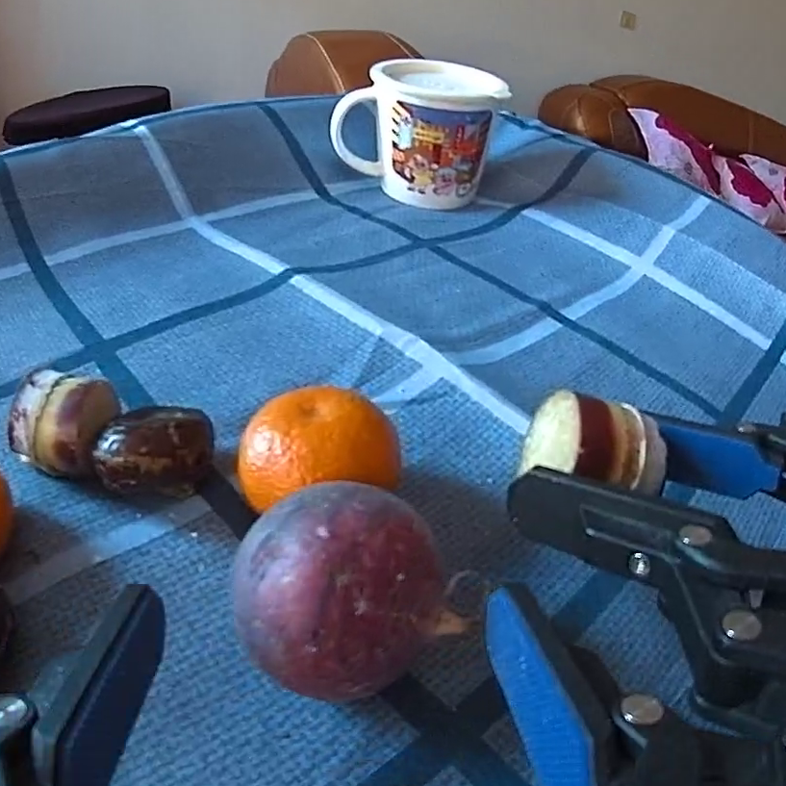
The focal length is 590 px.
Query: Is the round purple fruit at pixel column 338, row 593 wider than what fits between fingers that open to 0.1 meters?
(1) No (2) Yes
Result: 1
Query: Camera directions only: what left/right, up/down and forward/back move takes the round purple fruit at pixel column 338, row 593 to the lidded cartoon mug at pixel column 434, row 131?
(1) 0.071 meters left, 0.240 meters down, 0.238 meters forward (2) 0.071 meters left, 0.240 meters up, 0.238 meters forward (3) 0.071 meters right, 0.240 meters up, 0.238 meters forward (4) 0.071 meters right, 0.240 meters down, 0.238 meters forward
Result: 3
